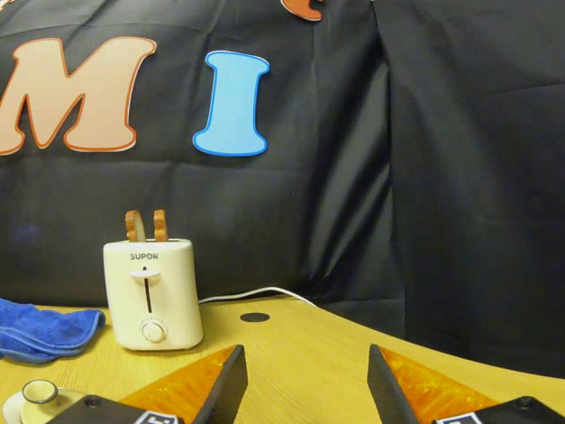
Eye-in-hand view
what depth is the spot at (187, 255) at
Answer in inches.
15.6 inches
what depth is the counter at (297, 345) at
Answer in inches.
15.4 inches
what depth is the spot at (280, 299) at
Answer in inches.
27.2 inches
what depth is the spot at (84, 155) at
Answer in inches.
19.3 inches
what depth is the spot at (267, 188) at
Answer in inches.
26.4 inches
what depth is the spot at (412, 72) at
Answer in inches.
29.1 inches
